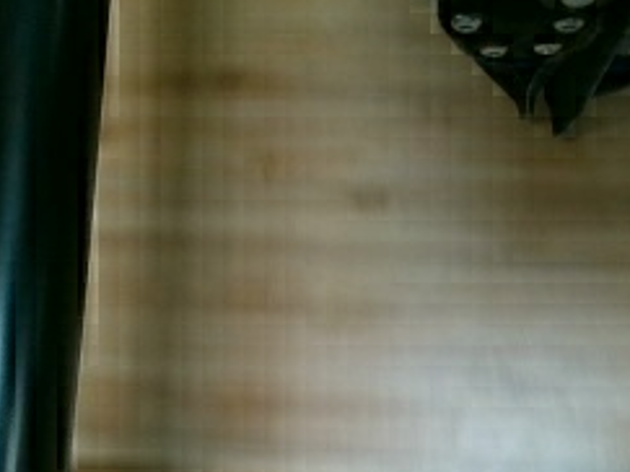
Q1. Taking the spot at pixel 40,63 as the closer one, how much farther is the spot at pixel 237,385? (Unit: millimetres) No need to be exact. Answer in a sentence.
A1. The depth of the spot at pixel 237,385 minus the depth of the spot at pixel 40,63 comes out to 55 mm.

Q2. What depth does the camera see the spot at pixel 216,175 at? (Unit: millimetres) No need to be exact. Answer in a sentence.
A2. From the viewpoint of this photo, the spot at pixel 216,175 is 212 mm away.

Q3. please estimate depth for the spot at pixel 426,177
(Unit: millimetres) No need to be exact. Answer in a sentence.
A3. The spot at pixel 426,177 appears at a camera distance of 199 mm.

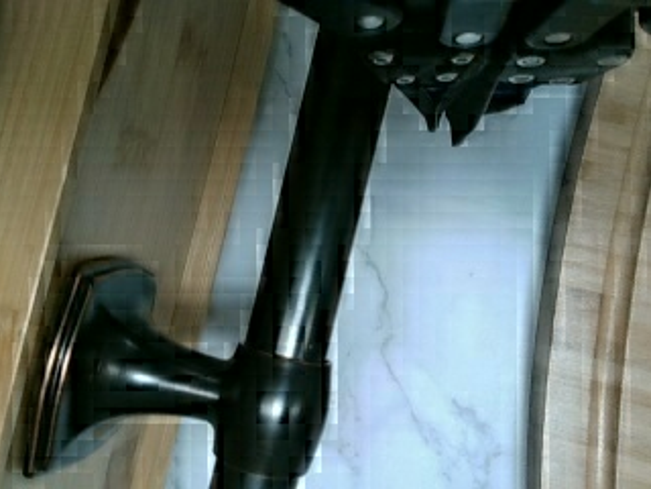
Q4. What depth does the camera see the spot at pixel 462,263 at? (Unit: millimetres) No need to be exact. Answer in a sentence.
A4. From the viewpoint of this photo, the spot at pixel 462,263 is 232 mm away.

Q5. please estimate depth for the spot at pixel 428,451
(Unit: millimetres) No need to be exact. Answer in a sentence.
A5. The spot at pixel 428,451 appears at a camera distance of 232 mm.

